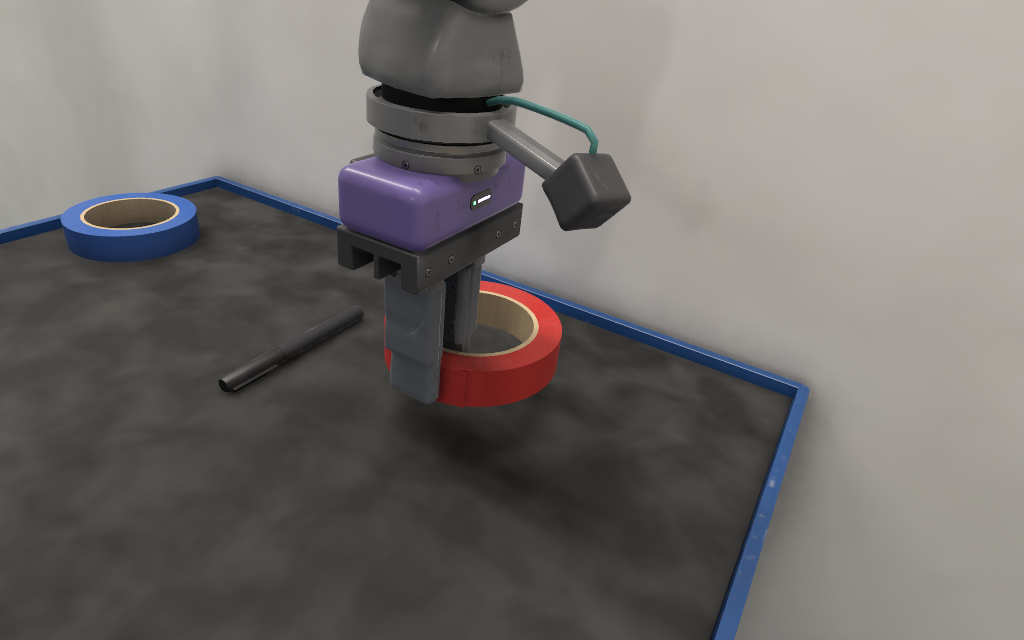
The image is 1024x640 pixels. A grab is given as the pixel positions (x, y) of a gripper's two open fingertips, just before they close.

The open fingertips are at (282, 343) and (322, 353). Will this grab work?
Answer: Yes

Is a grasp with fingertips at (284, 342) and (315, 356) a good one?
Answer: Yes

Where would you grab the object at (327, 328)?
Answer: [[278, 335], [323, 363]]

